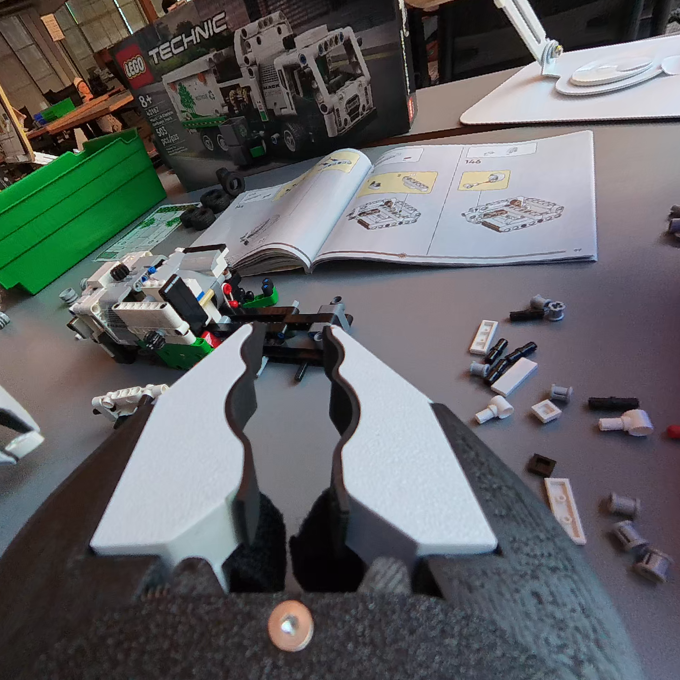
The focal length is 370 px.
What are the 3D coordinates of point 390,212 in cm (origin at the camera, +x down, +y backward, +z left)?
(-10.3, -32.6, -3.8)

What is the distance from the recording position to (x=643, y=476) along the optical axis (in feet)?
0.50

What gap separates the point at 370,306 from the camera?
268 mm

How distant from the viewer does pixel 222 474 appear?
7.1 cm

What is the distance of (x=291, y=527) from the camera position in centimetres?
16.8

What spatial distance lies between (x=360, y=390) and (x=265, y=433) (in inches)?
5.10

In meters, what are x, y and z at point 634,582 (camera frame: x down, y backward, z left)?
(0.080, -0.130, -0.095)

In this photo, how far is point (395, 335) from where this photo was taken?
0.792ft

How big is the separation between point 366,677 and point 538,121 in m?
0.45

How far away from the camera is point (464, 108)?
482 millimetres

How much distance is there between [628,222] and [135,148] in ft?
2.00

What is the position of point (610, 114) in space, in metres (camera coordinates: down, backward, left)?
(-0.183, -0.355, -0.218)

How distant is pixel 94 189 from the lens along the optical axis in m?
0.52

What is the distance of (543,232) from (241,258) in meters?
0.23

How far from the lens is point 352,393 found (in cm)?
9.8

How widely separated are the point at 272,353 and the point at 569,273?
0.18m

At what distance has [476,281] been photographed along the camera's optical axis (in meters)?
0.26

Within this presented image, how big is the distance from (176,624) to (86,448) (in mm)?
257
